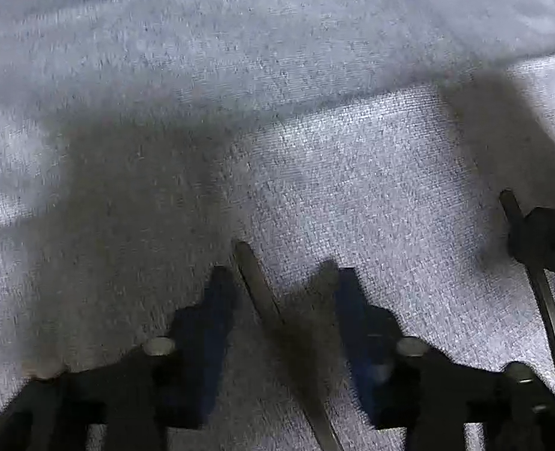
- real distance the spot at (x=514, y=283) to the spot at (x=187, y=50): 19 centimetres
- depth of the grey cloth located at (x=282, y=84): 16 centimetres
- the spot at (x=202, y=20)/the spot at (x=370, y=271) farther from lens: the spot at (x=202, y=20)
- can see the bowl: 0
